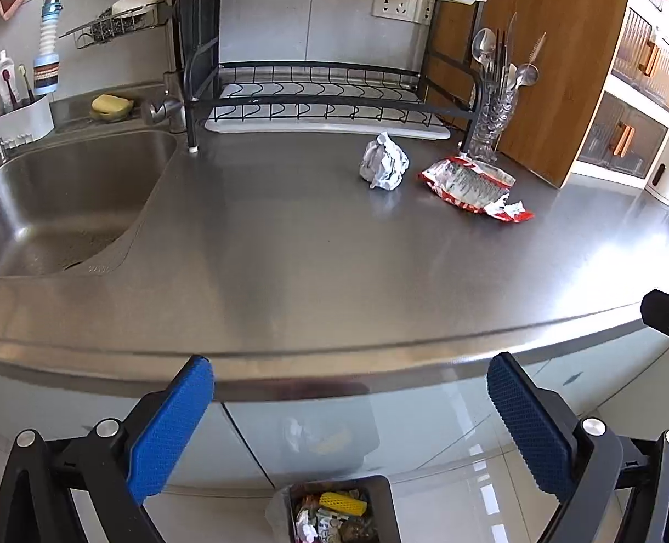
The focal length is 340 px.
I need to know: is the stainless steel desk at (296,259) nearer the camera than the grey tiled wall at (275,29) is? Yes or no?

yes

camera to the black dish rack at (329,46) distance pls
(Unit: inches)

I'd estimate 21.5 in.

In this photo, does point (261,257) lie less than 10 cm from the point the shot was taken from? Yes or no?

no

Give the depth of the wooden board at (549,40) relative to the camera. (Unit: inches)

Roughly 13.6 in from the viewpoint.

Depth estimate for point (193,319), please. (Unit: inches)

Roughly 9.2 in from the viewpoint.

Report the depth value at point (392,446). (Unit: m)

About 0.481 m.

